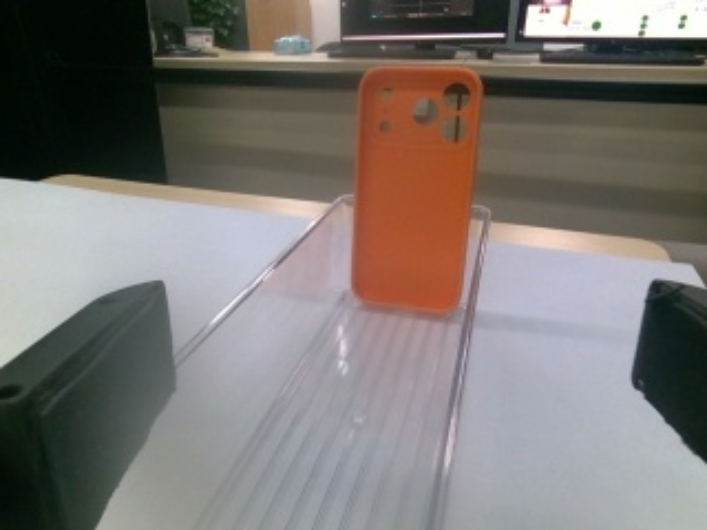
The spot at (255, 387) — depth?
around 0.230m
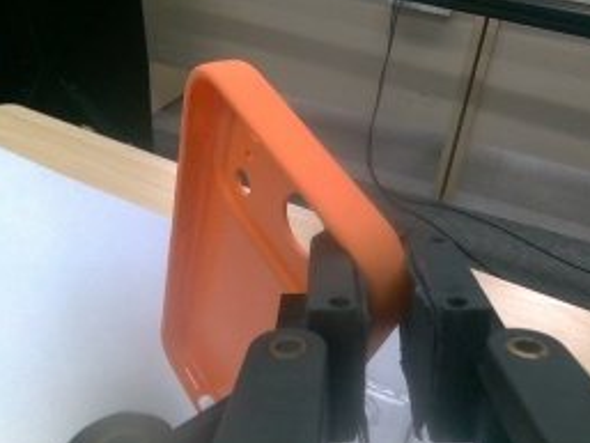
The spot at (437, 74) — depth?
around 1.380m
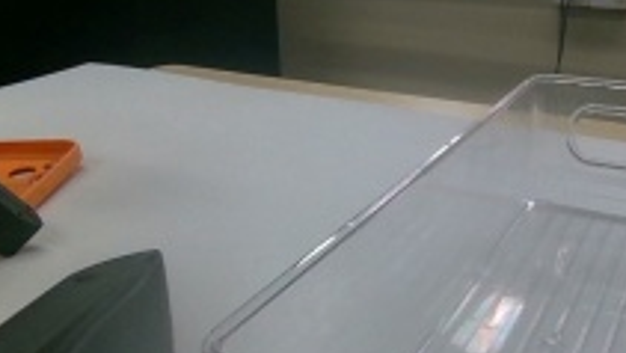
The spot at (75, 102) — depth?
around 0.616m
